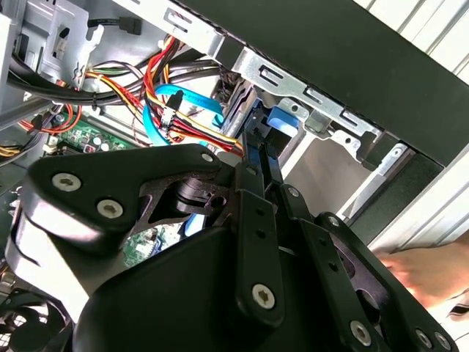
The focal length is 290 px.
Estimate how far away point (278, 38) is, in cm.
12.3
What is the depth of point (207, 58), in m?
0.22
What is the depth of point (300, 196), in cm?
12.7
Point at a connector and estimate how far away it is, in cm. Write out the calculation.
Pixel: (130, 25)
Edges: (118, 24), (142, 27)
Apparent span = √((142 - 118)² + (27 - 24)²) = 24 px
Real span ≈ 2.1 cm
Distance from the camera = focal length × real span / apparent span = 290 × 2.1 / 24 = 25.4 cm
